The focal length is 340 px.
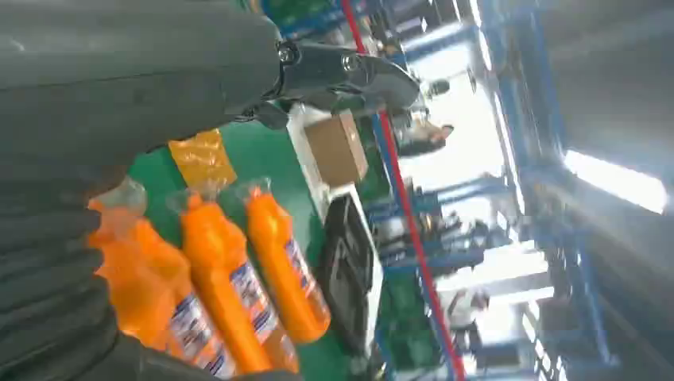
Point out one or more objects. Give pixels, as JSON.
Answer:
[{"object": "brown cardboard box", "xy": [338, 148]}, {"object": "open black foam-lined case", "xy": [350, 262]}]

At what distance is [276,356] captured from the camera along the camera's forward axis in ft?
1.345
